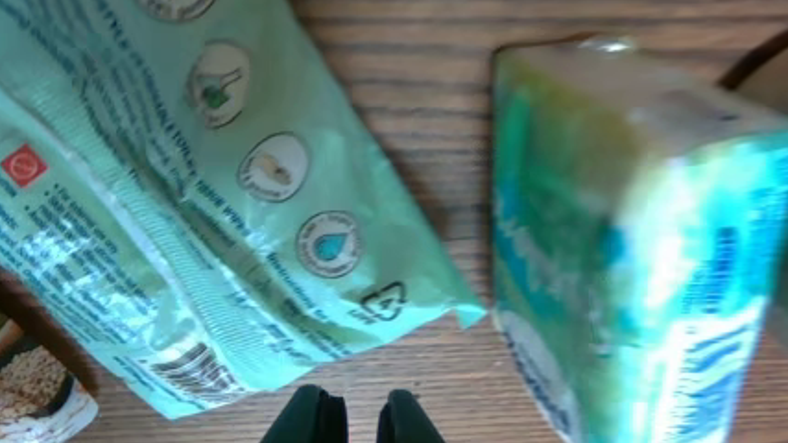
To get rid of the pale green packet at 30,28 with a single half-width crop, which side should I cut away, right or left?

left

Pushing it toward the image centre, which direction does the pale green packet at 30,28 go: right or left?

right

